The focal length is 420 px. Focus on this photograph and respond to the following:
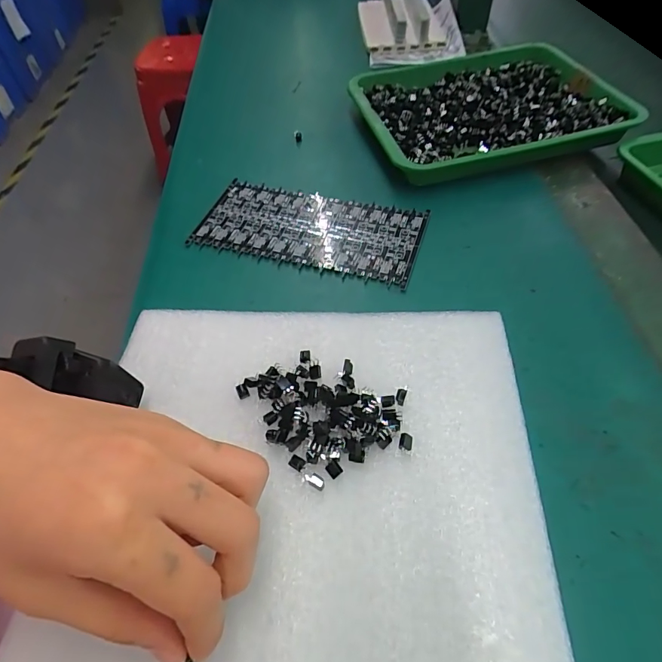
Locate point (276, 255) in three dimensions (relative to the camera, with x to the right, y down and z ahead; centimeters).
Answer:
(-3.9, -5.3, 30.0)

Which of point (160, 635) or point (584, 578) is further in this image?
point (584, 578)

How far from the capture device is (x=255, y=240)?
30.9 centimetres

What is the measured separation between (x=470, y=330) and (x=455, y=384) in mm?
36

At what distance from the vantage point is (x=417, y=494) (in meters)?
0.190

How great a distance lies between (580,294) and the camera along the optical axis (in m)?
0.266

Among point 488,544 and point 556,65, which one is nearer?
point 488,544

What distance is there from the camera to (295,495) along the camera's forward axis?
19.4cm

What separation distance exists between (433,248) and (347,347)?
0.110 meters

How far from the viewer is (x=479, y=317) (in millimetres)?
242

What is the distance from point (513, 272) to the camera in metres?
0.277

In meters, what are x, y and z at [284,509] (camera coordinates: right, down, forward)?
(-0.021, 0.081, 0.192)

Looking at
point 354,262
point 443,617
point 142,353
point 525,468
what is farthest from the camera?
point 354,262

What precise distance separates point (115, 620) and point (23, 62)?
2819 mm

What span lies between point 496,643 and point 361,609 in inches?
2.01

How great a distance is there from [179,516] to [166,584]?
0.063 ft

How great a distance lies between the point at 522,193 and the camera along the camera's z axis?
1.081 feet

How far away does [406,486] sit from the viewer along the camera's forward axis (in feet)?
0.631

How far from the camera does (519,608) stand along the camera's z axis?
16.2 centimetres

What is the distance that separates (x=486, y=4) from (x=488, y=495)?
0.537 metres

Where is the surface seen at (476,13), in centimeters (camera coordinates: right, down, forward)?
(16.8, -36.7, 49.2)

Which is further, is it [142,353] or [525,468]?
[142,353]

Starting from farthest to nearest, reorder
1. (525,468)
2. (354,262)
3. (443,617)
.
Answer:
(354,262), (525,468), (443,617)
